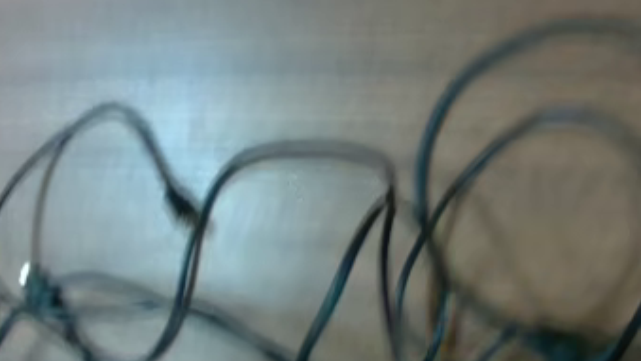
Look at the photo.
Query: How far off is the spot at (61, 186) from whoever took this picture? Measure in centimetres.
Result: 34 cm
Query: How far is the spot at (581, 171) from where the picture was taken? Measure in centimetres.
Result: 24 cm
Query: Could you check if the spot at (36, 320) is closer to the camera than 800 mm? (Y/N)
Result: Y
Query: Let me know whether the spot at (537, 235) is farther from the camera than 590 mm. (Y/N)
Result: N
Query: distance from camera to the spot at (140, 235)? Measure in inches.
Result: 12 in
